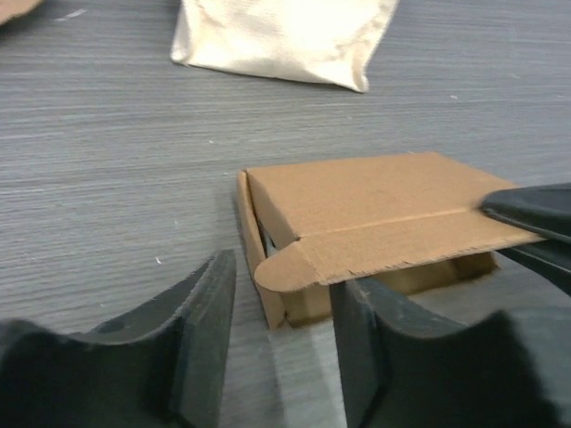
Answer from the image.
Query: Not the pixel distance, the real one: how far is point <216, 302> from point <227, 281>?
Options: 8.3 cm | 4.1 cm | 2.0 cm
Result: 2.0 cm
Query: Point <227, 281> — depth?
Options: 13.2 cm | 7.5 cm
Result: 13.2 cm
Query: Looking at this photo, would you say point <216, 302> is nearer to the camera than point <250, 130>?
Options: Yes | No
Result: Yes
